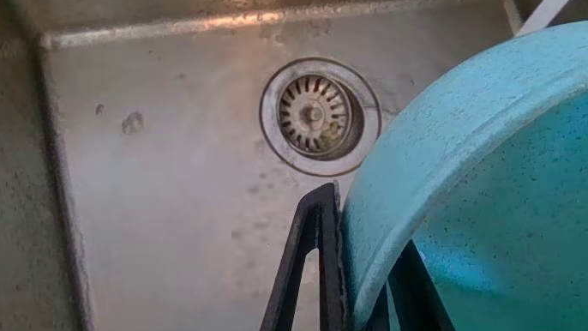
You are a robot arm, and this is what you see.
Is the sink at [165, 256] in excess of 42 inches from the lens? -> nope
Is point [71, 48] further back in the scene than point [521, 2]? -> nope
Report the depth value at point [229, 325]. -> That's 17.3 inches.
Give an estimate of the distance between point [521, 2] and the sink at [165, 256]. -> Best guess: 15.8 inches.
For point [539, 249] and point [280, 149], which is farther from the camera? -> Point [280, 149] is the more distant one.
